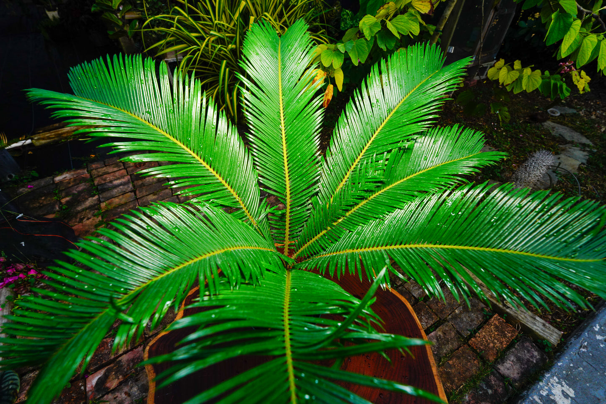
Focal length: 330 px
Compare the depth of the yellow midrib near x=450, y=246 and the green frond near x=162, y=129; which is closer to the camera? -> The yellow midrib.
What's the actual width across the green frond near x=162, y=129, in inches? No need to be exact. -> Roughly 7 in.
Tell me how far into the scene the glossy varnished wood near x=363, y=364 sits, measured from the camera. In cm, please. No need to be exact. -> Roughly 59 cm.
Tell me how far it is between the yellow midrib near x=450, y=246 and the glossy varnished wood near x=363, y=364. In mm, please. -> Roughly 265 mm.
